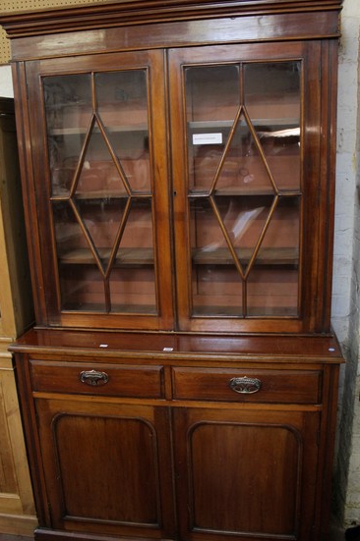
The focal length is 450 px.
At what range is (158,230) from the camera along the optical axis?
5.40 feet

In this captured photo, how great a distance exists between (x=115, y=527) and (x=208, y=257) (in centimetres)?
113

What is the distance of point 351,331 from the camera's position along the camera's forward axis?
1.90m

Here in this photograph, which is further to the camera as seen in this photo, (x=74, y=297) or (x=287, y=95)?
(x=74, y=297)

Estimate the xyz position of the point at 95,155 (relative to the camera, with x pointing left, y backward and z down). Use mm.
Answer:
(310, -1673, -424)

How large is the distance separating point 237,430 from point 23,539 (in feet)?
3.54

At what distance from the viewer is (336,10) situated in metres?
1.43

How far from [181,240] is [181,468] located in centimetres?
84

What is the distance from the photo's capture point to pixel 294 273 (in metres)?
1.64

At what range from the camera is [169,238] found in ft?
5.40

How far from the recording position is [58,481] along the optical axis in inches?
70.3

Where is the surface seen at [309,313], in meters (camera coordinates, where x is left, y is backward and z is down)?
(-0.47, -1.64, 0.16)

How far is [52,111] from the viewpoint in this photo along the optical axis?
5.41 feet

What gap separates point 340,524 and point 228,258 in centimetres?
125

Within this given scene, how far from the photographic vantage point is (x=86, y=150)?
1666 mm

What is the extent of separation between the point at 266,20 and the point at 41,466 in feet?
5.93

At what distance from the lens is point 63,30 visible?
5.12ft

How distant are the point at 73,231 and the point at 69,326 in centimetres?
37

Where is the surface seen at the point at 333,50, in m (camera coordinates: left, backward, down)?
(-0.49, -1.45, -0.70)
